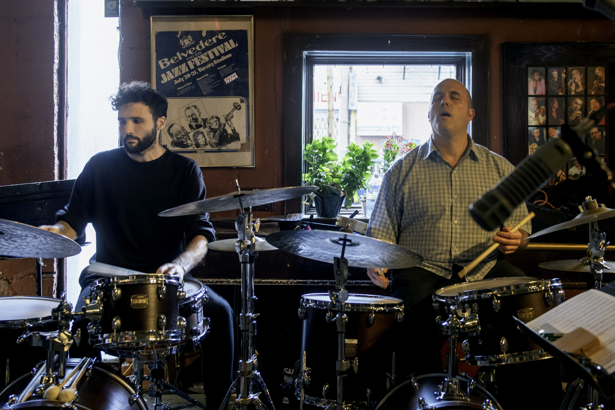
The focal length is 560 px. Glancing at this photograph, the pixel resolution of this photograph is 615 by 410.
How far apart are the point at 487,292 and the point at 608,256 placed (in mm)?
1507

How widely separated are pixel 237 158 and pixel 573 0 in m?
2.42

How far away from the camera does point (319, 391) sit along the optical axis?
2454 millimetres

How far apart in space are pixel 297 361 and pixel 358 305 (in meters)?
0.53

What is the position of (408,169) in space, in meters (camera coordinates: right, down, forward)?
(0.56, -0.20, 3.10)

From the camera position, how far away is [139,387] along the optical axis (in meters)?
2.32

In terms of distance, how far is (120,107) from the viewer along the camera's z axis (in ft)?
9.82

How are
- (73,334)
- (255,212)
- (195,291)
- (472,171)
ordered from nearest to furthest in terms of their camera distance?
(73,334), (195,291), (472,171), (255,212)

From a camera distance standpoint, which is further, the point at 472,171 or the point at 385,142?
the point at 385,142

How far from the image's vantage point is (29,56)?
3737mm

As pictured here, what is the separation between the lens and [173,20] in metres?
3.73

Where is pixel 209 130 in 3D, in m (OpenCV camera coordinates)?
(-0.67, -0.51, 3.76)

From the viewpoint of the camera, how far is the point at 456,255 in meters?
2.91

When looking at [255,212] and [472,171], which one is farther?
[255,212]

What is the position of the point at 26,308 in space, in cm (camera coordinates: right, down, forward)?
(-122, 45, 240)

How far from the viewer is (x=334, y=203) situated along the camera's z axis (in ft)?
11.8

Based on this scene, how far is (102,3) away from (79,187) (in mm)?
1577

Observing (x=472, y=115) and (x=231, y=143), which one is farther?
(x=231, y=143)

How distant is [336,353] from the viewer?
2426 mm

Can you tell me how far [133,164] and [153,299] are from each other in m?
1.13

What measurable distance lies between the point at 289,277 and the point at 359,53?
65.5 inches

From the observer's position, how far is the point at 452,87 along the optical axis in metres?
3.03

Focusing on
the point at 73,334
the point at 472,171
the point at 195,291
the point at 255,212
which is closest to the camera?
the point at 73,334
